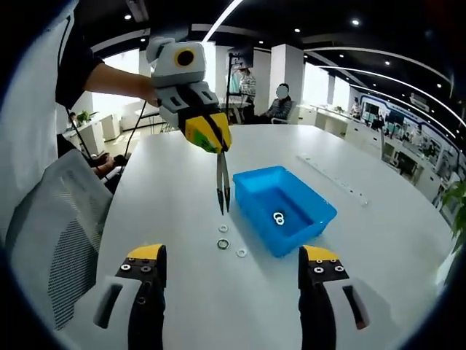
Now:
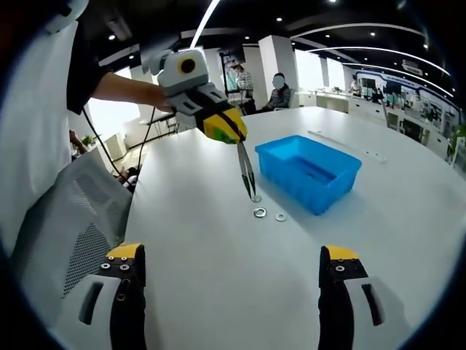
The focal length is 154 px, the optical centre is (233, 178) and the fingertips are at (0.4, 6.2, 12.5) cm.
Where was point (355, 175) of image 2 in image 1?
[326, 224]
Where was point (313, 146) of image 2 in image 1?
[293, 182]
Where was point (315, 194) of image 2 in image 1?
[277, 241]
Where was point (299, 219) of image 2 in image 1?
[259, 258]
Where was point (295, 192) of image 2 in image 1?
[261, 230]
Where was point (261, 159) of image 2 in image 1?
[237, 187]
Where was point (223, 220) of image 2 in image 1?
[188, 243]
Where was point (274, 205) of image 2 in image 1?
[238, 239]
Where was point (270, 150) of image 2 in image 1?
[247, 180]
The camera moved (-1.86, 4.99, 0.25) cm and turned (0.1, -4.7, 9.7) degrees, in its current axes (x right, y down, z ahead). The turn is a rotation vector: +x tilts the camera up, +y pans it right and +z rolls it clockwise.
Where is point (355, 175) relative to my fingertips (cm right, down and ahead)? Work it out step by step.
In image 1: (326, 224)
Lens distortion: too large to triangulate
Depth by eye ≈ 18.8 cm
Right of the camera ≈ 19.3 cm
Down from the camera ≈ -0.5 cm
From the fingertips = (right, down, depth) − fingertips = (19.3, -0.5, 18.8) − (0.4, 6.2, 12.5) = (18.9, -6.7, 6.3) cm
Between the fingers? no
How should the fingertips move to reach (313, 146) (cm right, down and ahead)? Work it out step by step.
In image 1: (293, 182)
Lens distortion: too large to triangulate
Depth by eye ≈ 28.2 cm
Right of the camera ≈ 16.3 cm
Down from the camera ≈ -6.5 cm
From the fingertips = (right, down, depth) − fingertips = (16.3, -6.5, 28.2) − (0.4, 6.2, 12.5) = (15.9, -12.7, 15.7) cm
Between the fingers? no
